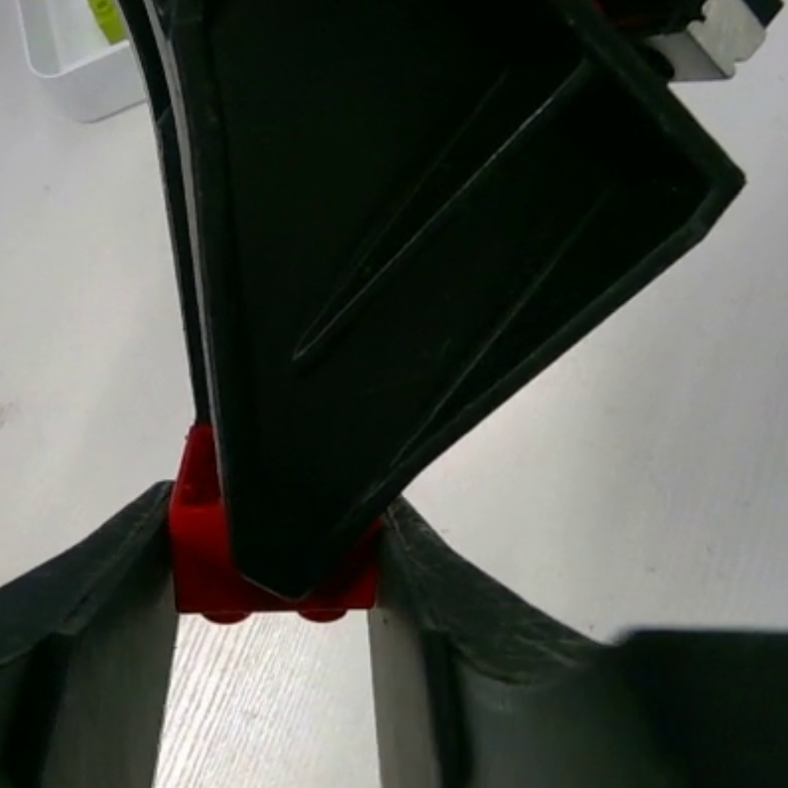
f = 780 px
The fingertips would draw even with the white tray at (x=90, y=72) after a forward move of 33.4 centimetres.
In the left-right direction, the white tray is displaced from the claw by 11.2 centimetres to the left.
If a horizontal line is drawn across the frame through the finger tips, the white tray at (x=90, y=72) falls above it.
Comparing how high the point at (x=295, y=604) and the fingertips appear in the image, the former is lower.
